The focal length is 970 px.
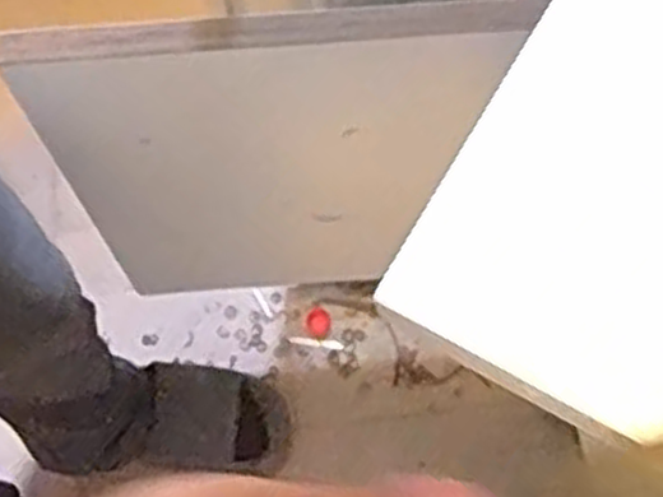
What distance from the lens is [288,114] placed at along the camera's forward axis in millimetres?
753

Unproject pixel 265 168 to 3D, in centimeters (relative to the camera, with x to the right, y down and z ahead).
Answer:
(-5.7, -6.9, 83.5)

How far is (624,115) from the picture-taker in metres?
0.367

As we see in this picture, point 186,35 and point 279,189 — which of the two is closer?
point 186,35

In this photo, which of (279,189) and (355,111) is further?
(279,189)

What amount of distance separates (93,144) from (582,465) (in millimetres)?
599

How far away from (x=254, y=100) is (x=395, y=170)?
0.550 ft

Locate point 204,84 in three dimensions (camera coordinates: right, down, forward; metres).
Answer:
(-0.093, -0.121, 0.707)

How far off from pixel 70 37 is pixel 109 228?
0.284 metres

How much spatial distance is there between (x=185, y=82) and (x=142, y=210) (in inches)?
8.14

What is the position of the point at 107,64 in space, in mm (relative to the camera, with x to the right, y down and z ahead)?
(-156, -129, 671)

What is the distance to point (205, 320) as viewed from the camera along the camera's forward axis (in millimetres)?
1239

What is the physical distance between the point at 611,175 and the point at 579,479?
2.369 feet

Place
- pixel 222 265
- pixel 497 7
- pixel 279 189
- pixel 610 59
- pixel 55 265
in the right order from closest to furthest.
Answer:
pixel 610 59
pixel 497 7
pixel 55 265
pixel 279 189
pixel 222 265

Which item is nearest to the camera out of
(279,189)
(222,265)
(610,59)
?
(610,59)

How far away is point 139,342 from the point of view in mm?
1235

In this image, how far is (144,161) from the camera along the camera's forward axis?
0.802 m

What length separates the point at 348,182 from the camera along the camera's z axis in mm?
865

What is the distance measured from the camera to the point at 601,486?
1.012 meters

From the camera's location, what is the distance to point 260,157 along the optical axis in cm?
81.5

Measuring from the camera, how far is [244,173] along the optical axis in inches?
32.95

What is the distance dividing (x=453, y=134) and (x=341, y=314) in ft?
1.557
